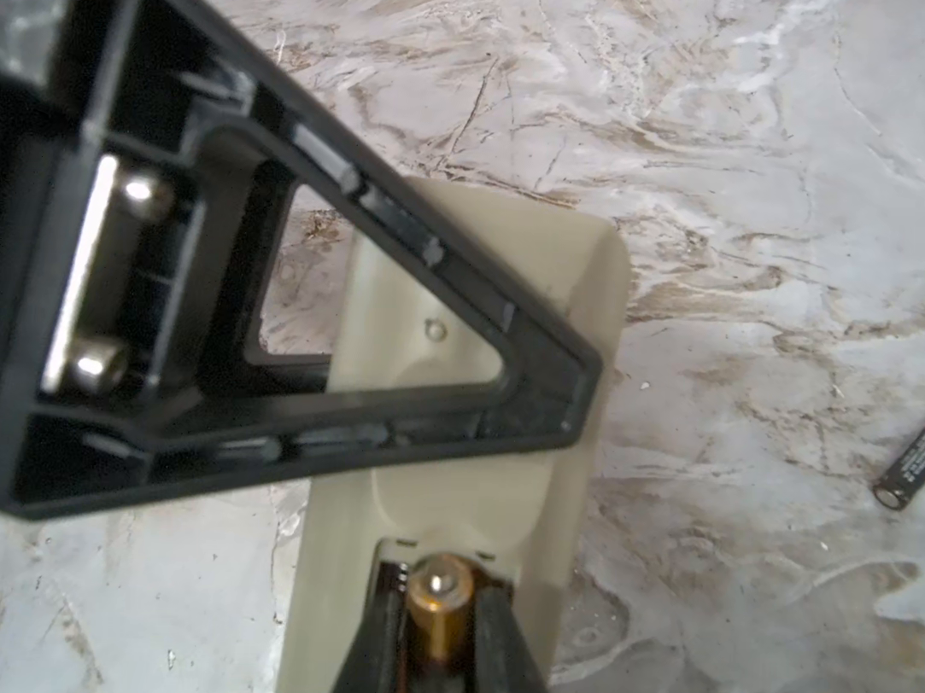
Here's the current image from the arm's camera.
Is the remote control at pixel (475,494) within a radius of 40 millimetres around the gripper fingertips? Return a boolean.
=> true
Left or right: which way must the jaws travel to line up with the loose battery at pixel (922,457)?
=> right
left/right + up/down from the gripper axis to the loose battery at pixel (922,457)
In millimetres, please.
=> right by 167 and down by 47
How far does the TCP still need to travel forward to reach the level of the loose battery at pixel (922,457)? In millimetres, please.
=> 89
